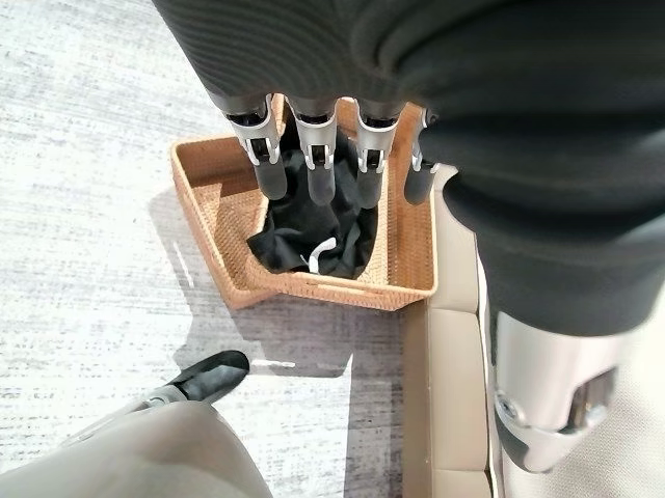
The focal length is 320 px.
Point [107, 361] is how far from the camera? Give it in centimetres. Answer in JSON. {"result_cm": 50.6}
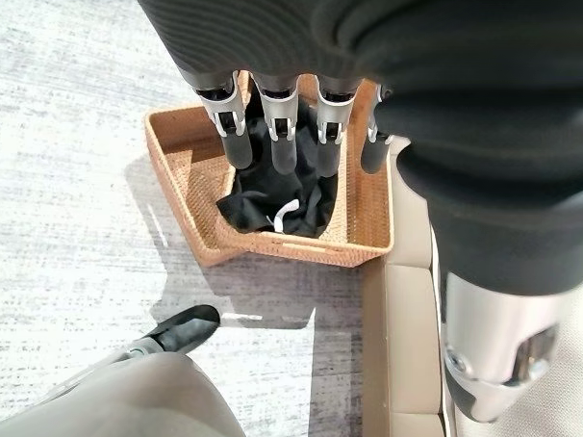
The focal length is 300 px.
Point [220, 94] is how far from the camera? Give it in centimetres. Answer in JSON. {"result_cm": 12.4}
